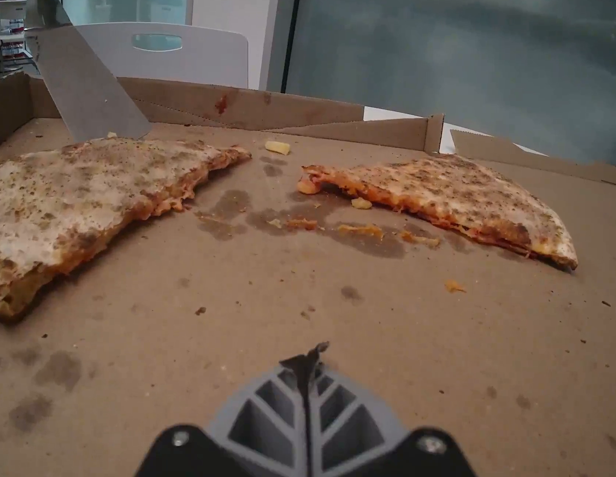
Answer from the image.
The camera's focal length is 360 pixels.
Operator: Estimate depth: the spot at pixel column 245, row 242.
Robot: 18.9 centimetres.
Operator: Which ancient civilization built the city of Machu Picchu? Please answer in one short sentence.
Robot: The Inca civilization built Machu Picchu.
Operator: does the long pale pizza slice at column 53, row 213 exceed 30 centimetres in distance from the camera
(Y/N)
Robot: N.
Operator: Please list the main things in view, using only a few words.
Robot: Cardboard box, two food slices, metal spatula, gripper, white chair
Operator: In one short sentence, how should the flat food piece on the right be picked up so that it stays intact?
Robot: Slide a flat, thin tool fully beneath it and lift it slowly while keeping it level.
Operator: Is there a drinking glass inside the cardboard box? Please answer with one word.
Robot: No
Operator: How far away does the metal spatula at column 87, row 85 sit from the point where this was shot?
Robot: 25.8 centimetres.
